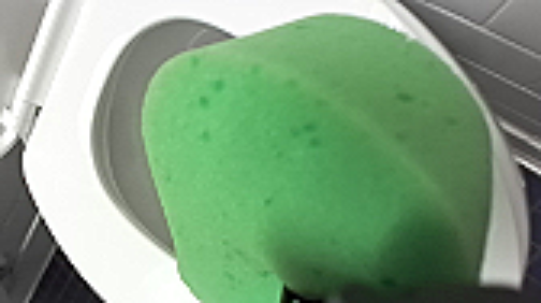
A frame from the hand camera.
Operator: Quick one: depth of pixel <82, 78>?
(A) 28.8 cm (B) 57.9 cm
Robot: (A)
Operator: Out of pixel <104, 56> and pixel <127, 149>, which is closer in?
(A) pixel <104, 56> (B) pixel <127, 149>
Robot: (A)
Operator: Along the viewing direction, how far away is pixel <159, 249>?
(A) 26.8 cm (B) 55.3 cm
Robot: (A)
